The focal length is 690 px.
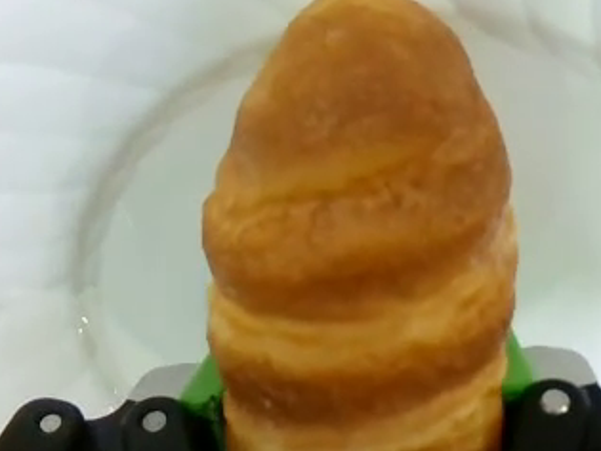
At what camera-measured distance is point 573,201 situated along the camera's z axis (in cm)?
12.3

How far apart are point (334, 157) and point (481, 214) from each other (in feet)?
0.07

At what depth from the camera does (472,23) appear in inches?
4.11

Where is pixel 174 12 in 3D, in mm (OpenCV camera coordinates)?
(-20, -33, 104)

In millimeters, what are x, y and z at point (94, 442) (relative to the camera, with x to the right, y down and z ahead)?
(-34, 35, 105)

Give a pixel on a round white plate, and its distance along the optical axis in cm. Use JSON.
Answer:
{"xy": [44, 169], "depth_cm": 12.1}

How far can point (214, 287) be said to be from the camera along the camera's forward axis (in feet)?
0.34

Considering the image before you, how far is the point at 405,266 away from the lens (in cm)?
9.0

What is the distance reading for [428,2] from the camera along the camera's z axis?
0.10 metres

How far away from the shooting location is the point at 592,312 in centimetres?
13.8

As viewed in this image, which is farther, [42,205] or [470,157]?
[42,205]

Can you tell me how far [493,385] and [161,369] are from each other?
2.40 inches

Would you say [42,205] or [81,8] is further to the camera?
[42,205]

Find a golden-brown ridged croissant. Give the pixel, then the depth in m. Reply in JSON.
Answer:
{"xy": [357, 262], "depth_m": 0.090}

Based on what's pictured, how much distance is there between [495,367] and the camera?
3.92 inches

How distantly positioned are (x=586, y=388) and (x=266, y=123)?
68 mm

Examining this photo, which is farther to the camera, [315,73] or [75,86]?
[75,86]

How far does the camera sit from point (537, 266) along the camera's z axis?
0.434ft

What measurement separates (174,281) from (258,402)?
4.6 cm
